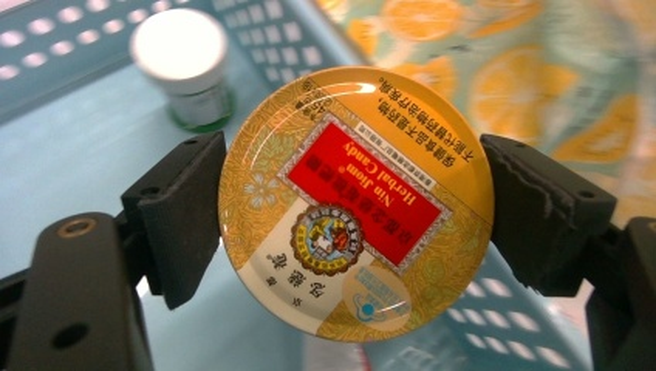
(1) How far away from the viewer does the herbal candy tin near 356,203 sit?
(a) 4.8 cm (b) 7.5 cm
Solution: b
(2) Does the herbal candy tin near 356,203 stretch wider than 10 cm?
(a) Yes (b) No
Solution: b
